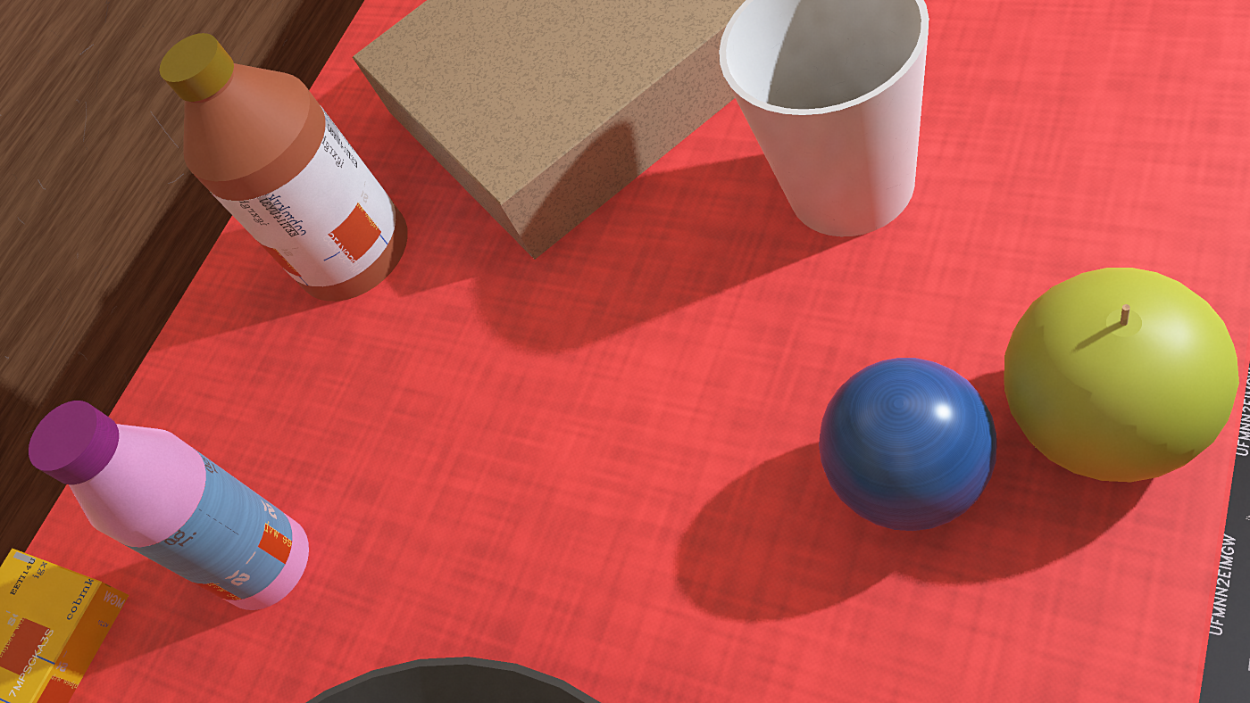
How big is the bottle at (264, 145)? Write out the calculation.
True size ≈ 15.9 cm
Edge pixels: (172, 47), (386, 276)
Apparent size = √((386 - 172)² + (276 - 47)²) = 313 px
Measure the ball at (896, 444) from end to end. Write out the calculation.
True size ≈ 6.5 cm
Edge pixels: (819, 444), (995, 444)
Apparent size = 995 - 819 = 176 px
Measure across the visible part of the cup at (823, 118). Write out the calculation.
True size ≈ 7.6 cm
Edge pixels: (745, 118), (920, 118)
Apparent size = 920 - 745 = 175 px
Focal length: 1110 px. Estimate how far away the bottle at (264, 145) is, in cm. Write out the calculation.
Distance from the camera = focal length × true size / apparent size = 1110 × 15.9 / 313 = 56.4 cm
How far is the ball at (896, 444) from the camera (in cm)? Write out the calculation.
Distance from the camera = focal length × true size / apparent size = 1110 × 6.5 / 176 = 41.0 cm
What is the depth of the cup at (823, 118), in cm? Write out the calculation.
Distance from the camera = focal length × true size / apparent size = 1110 × 7.6 / 175 = 48.2 cm
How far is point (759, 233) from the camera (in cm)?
55.5
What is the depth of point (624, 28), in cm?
58.8
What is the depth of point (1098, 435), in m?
0.40
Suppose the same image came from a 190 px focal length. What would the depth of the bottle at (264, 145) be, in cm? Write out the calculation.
Distance from the camera = focal length × true size / apparent size = 190 × 15.9 / 313 = 9.7 cm
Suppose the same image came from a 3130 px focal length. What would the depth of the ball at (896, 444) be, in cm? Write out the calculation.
Distance from the camera = focal length × true size / apparent size = 3130 × 6.5 / 176 = 115.6 cm
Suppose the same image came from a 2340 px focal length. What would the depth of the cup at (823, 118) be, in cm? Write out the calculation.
Distance from the camera = focal length × true size / apparent size = 2340 × 7.6 / 175 = 101.6 cm
